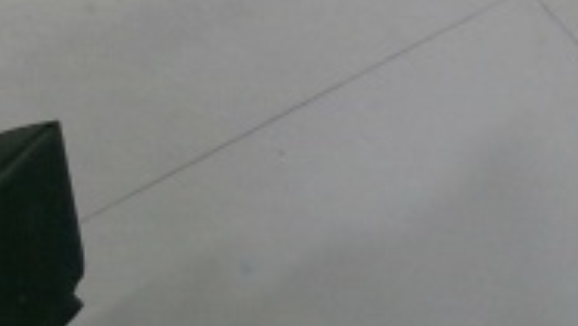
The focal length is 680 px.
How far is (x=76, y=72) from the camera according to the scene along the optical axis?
14.6cm

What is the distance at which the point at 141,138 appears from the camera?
141mm

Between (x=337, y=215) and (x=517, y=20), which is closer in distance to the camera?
(x=337, y=215)

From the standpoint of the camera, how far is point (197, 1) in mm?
157

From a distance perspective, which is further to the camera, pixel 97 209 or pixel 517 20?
pixel 517 20

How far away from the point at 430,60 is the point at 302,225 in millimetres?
51

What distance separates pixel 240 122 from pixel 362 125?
26mm

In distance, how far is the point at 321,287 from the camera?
0.130m

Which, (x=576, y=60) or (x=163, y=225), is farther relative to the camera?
(x=576, y=60)

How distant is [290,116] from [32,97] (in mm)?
52

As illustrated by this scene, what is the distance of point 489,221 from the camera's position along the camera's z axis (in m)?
0.139

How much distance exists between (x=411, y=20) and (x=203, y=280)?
0.078 metres

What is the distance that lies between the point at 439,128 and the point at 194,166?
0.054 m

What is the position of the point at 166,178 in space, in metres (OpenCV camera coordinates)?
(-0.024, 0.003, 0.137)

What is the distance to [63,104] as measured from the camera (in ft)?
0.469

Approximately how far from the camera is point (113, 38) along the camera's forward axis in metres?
0.151

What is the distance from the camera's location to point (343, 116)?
0.147m

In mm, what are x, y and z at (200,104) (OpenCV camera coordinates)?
(-18, -12, 145)

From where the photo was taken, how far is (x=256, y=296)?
128mm

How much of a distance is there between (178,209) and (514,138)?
0.075 meters

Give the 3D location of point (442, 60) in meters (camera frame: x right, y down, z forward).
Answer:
(0.036, -0.024, 0.156)
